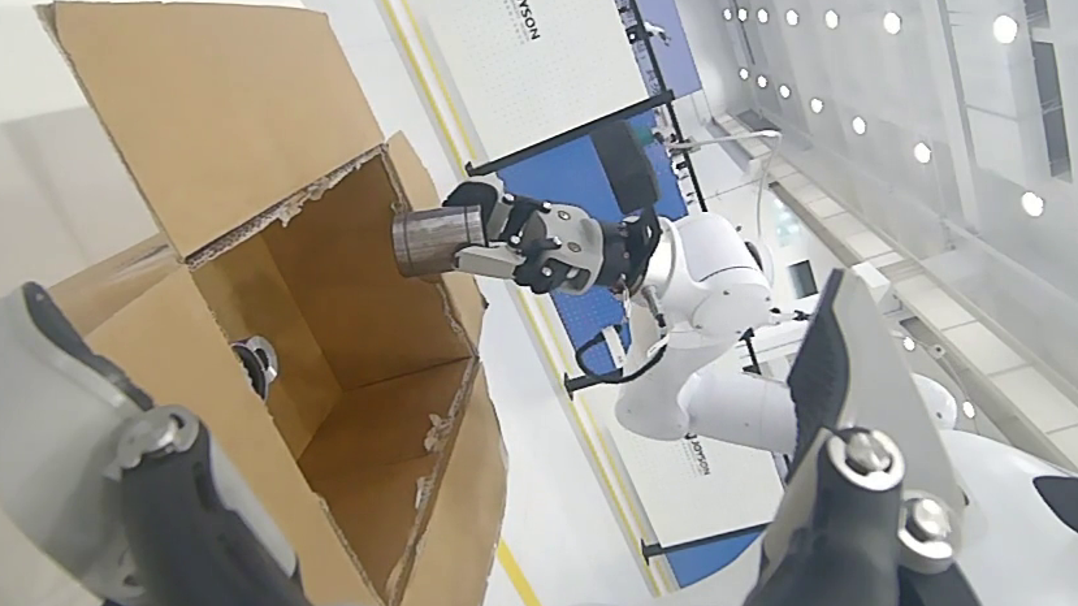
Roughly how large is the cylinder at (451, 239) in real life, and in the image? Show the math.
Actual span ≈ 7.3 cm
Edges: (392, 247), (484, 236)
Span in the image = √((484 - 392)² + (247 - 236)²) = 93 px
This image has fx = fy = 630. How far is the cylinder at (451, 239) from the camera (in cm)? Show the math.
Distance from the camera = focal length · actual span / span in the image = 630 · 7.3 / 93 = 49.5 cm
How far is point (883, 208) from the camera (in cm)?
713.9
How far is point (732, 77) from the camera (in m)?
7.57
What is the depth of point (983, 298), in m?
6.02
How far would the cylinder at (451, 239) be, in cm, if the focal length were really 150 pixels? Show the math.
Distance from the camera = focal length · actual span / span in the image = 150 · 7.3 / 93 = 11.8 cm
